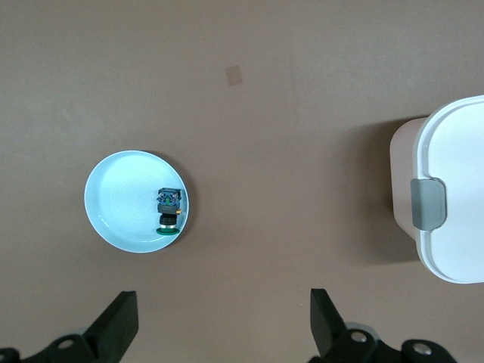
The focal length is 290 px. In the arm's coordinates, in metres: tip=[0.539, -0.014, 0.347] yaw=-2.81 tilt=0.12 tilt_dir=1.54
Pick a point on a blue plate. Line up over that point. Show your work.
Blue plate: at (116, 200)
Spot straight below the gripper: (247, 178)
Error right in the image ~ -0.238 m
Error up in the image ~ -0.037 m
Image right, in the arm's axes = (cos(yaw), sin(yaw)) = (cos(-2.81), sin(-2.81)) = (-0.946, -0.326)
Image up, in the arm's axes = (-sin(yaw), cos(yaw)) = (0.326, -0.946)
Move = error right * image right + error up * image up = -0.238 * (-0.946, -0.326) + (-0.037) * (0.326, -0.946) = (0.213, 0.113) m
New position = tip + move = (0.539, -0.014) + (0.213, 0.113) = (0.752, 0.099) m
Length of the move = sqrt(0.213**2 + 0.113**2) = 0.241 m
Lined up to begin with (within 0.02 m)? 0.241 >= 0.02, so no
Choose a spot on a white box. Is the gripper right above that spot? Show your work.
White box: at (453, 227)
Spot straight below the gripper: (247, 178)
Error right in the image ~ 0.261 m
Error up in the image ~ -0.037 m
Image right, in the arm's axes = (cos(yaw), sin(yaw)) = (cos(-2.81), sin(-2.81)) = (-0.946, -0.326)
Image up, in the arm's axes = (-sin(yaw), cos(yaw)) = (0.326, -0.946)
Move = error right * image right + error up * image up = 0.261 * (-0.946, -0.326) + (-0.037) * (0.326, -0.946) = (-0.259, -0.050) m
New position = tip + move = (0.539, -0.014) + (-0.259, -0.050) = (0.280, -0.064) m
Length of the move = sqrt((-0.259)**2 + (-0.050)**2) = 0.264 m
Lined up (within 0.02 m)? 0.264 >= 0.02, so no
